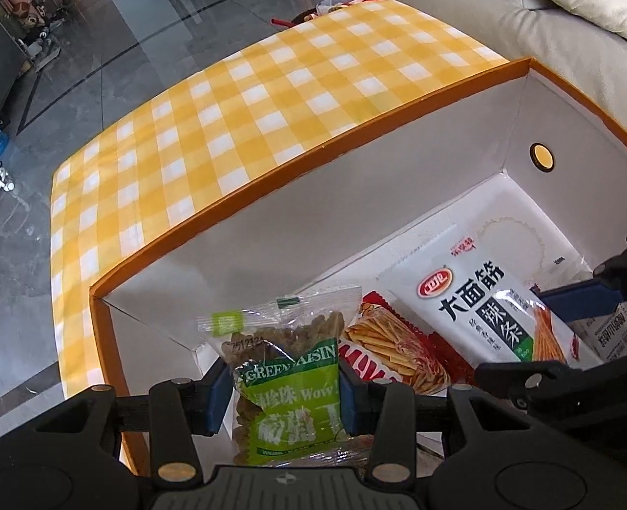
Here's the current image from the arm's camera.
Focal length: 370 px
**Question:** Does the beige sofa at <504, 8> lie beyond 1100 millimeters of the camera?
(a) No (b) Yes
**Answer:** a

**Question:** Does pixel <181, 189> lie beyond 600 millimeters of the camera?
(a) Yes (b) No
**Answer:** b

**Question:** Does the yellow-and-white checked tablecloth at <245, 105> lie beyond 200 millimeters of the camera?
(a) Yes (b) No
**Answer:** a

